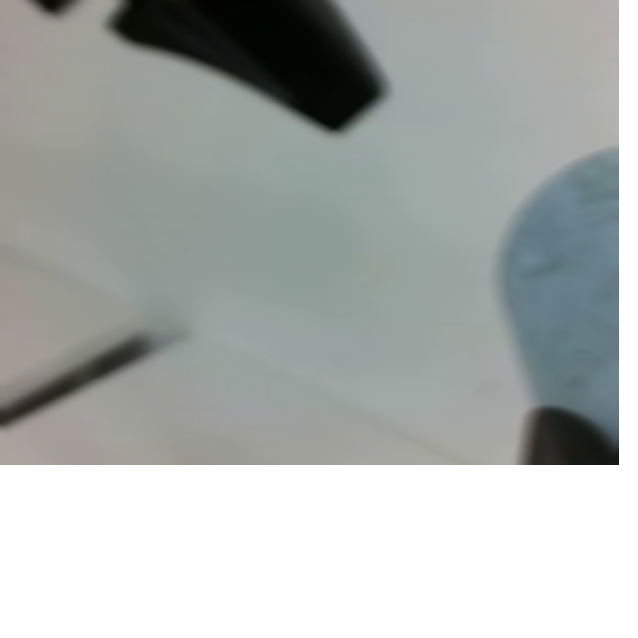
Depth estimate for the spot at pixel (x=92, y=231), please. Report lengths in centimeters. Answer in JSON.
{"estimate_cm": 92.1}
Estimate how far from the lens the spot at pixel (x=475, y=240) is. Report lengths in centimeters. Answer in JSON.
{"estimate_cm": 62.9}
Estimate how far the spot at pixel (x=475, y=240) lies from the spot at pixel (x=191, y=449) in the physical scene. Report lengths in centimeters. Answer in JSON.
{"estimate_cm": 30.0}
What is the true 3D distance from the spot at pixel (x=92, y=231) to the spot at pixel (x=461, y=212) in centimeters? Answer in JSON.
{"estimate_cm": 49.0}
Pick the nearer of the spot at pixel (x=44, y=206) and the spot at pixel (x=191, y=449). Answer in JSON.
{"estimate": "spot at pixel (x=191, y=449)"}
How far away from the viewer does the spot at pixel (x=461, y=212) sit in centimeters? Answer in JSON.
{"estimate_cm": 63.0}
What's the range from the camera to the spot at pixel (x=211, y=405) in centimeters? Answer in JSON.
{"estimate_cm": 70.5}
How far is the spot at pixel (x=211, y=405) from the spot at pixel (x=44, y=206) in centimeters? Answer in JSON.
{"estimate_cm": 41.2}
